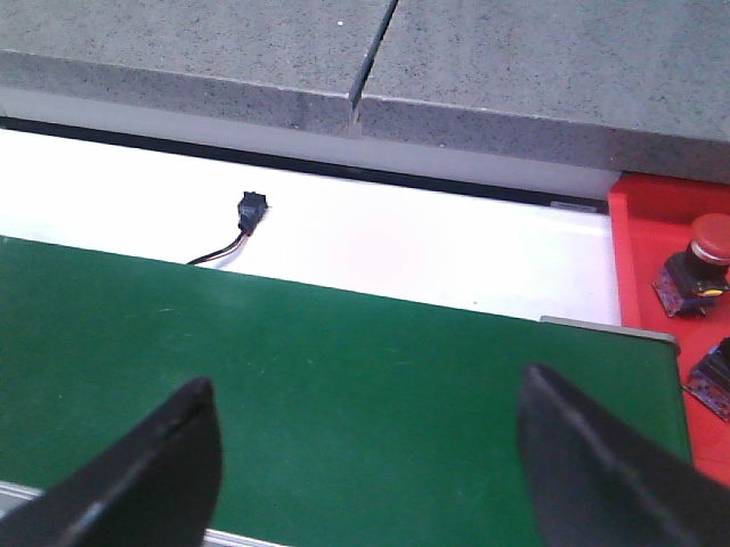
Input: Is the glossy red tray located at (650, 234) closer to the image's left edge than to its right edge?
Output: no
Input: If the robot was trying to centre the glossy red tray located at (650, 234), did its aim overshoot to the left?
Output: yes
